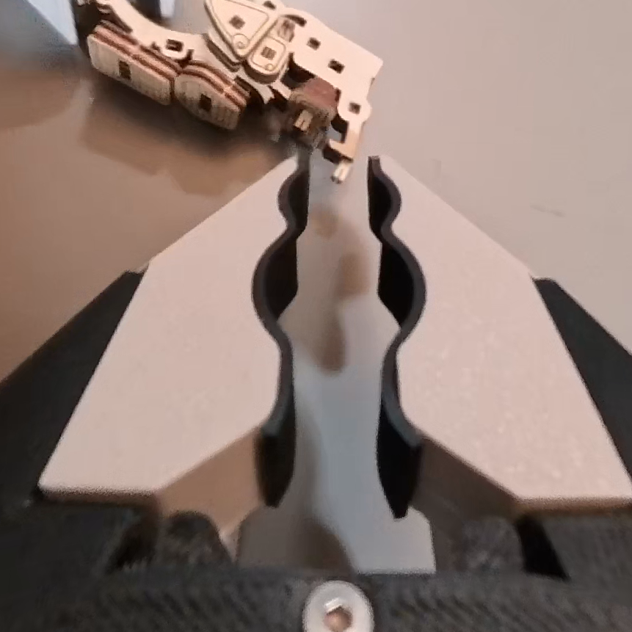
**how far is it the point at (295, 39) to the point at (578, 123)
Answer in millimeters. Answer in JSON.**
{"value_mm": 103}

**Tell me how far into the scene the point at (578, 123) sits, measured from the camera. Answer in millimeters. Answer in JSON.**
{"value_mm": 188}

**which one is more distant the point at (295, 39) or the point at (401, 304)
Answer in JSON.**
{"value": "point at (295, 39)"}

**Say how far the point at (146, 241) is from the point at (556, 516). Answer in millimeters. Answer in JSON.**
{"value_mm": 120}

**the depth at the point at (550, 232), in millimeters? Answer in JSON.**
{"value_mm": 180}

